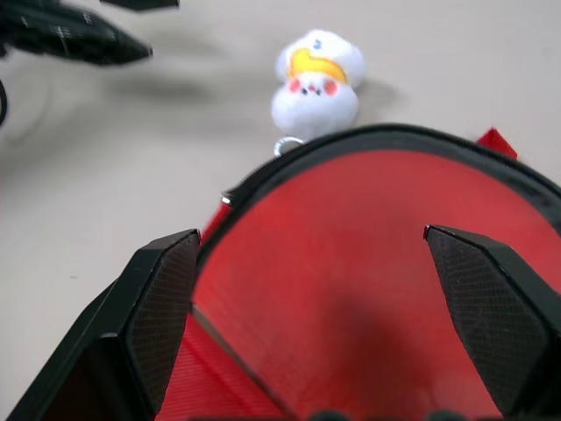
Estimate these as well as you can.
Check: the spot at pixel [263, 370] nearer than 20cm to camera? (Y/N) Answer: Y
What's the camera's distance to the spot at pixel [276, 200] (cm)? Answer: 17.3cm
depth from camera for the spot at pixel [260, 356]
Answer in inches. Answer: 5.4in
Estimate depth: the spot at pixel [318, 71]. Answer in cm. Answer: 20.4cm
